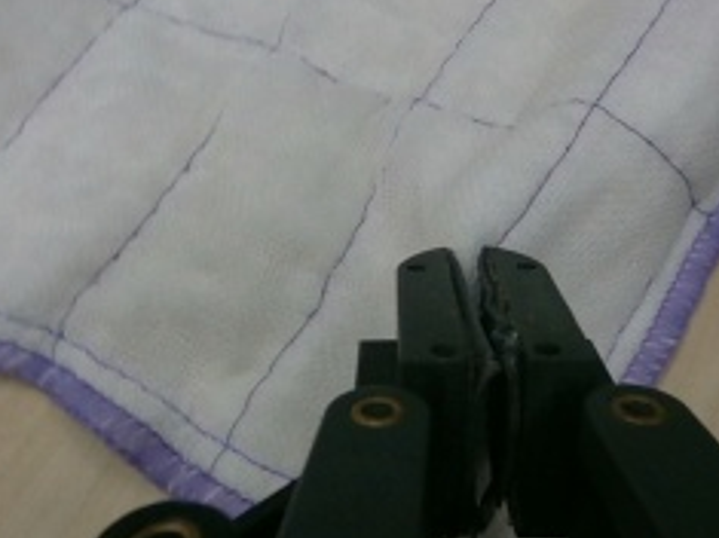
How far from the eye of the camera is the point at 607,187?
0.360 ft

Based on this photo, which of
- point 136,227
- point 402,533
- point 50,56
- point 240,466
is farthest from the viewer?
point 50,56

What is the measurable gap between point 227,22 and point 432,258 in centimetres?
9.3

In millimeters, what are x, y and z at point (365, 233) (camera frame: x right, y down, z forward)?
(1, -6, 119)

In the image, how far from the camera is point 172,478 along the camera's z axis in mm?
120

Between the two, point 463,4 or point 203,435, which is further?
point 463,4

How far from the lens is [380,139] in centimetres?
13.4

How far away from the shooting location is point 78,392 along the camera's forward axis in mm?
129

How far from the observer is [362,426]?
0.067m

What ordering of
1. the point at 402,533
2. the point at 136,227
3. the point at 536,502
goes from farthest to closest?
1. the point at 136,227
2. the point at 536,502
3. the point at 402,533

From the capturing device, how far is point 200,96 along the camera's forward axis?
0.493ft

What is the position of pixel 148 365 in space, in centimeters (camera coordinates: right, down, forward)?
(-3.8, 1.8, 12.6)

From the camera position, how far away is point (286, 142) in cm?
13.5

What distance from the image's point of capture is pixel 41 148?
0.155m

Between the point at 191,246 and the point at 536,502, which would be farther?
the point at 191,246

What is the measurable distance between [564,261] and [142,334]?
7.8cm

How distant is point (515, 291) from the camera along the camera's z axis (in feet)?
0.294

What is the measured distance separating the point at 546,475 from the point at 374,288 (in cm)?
4.6

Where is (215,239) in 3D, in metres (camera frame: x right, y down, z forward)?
(-0.025, -0.005, 0.121)

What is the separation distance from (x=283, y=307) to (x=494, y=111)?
0.197 ft

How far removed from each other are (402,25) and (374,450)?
116 mm

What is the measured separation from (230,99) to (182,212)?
27mm
